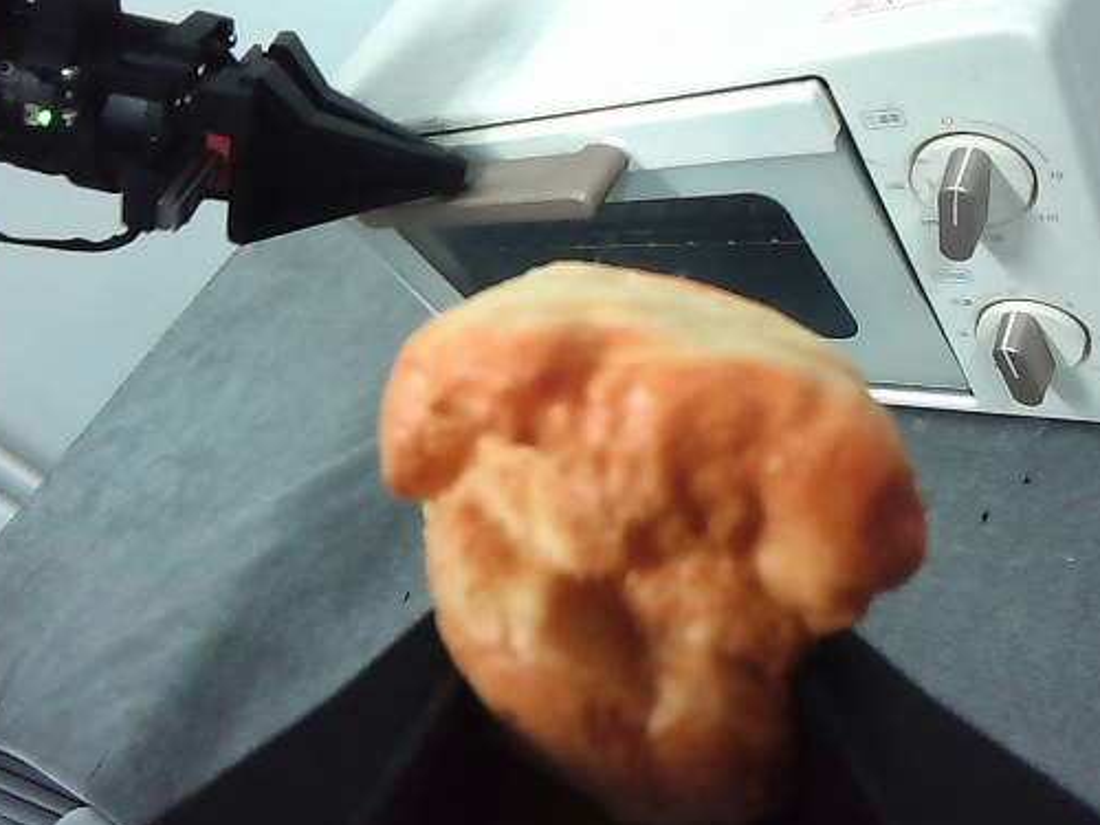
### Does the golden-orange bread near [636, 520] stretch wider than 11 centimetres? Write 1 for yes and 0 for no.
0

### Say how far the golden-orange bread near [636, 520] is from the oven near [826, 106]. (Unit: centimetres) Round it.
Around 25 centimetres, point to point.

### Which is the more distant of the golden-orange bread near [636, 520] and the oven near [826, 106]?
It would be the oven.

